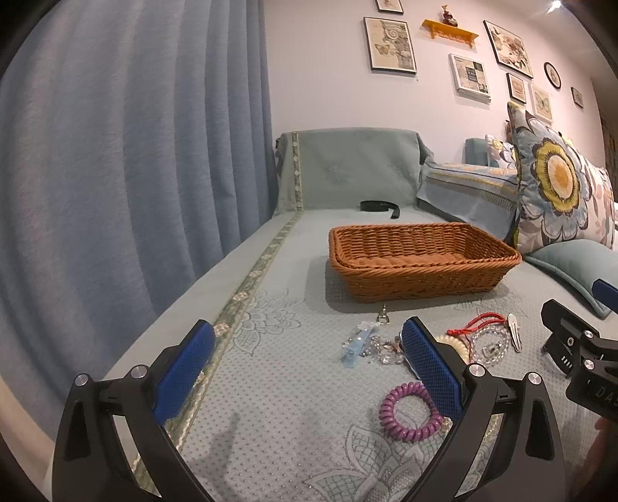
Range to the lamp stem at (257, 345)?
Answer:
Not in the image.
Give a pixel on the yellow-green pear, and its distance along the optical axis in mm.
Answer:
Not found.
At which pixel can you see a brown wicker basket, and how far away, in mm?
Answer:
(421, 278), 264 millimetres
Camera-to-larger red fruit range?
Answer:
Not in frame.
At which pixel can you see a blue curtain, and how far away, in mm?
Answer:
(135, 174), 353 millimetres
